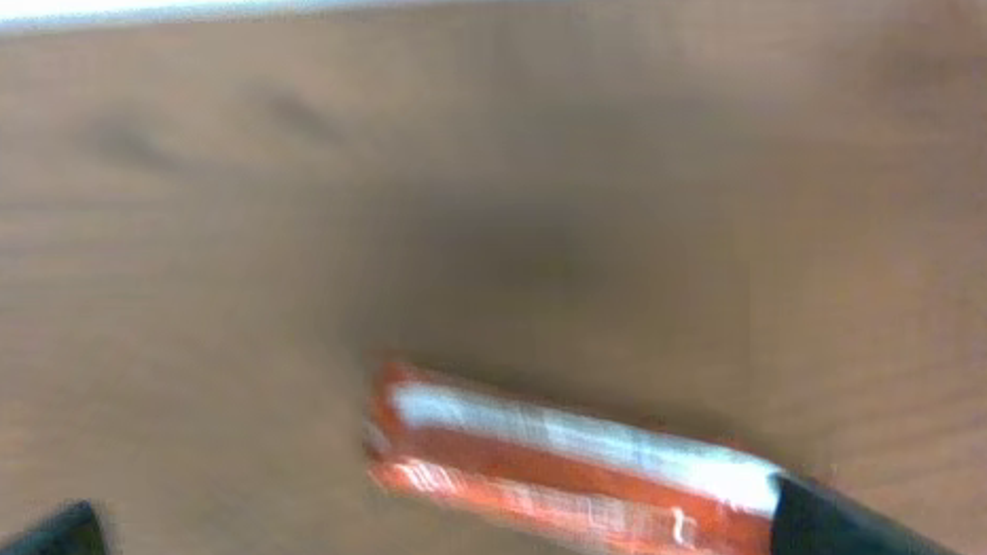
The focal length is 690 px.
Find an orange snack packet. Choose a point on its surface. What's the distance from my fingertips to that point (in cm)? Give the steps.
Where the fingertips would meet: at (422, 552), depth: about 9.5 cm
Orange snack packet: at (657, 500), depth: about 23.8 cm
Ahead = object depth - fingertip depth = 23.8 - 9.5 = 14.3 cm
Right of the fingertips: about 8.1 cm
Down from the fingertips: about 3.5 cm
Distance = sqrt(ahead^2 + right^2 + down^2) = sqrt(14.3^2 + 8.1^2 + 3.5^2) = 16.8 cm
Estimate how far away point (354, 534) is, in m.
0.248
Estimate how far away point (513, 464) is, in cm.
24.0
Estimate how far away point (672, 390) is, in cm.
27.8
